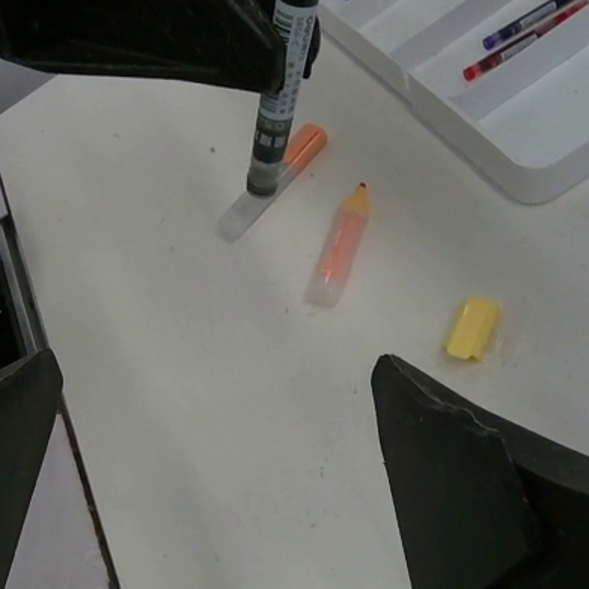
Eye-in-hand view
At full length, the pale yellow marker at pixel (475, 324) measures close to 1.6 inches.
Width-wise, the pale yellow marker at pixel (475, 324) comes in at 0.9 inches.
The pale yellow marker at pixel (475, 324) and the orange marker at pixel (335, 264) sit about 4.2 inches from each other.
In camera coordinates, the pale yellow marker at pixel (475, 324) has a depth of 14.4 inches.
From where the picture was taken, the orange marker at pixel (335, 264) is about 16.7 inches away.
